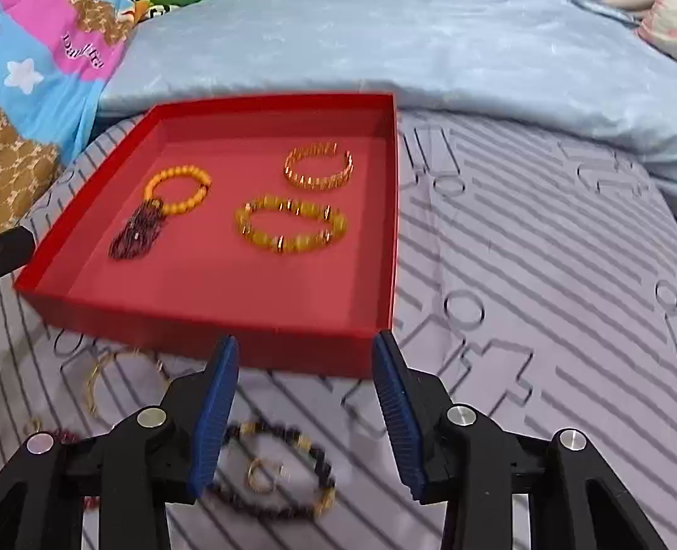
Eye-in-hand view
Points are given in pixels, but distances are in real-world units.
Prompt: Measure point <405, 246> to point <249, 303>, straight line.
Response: 110 millimetres

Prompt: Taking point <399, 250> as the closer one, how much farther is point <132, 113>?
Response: 159 millimetres

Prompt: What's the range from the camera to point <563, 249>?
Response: 250 millimetres

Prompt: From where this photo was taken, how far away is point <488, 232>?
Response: 264 millimetres

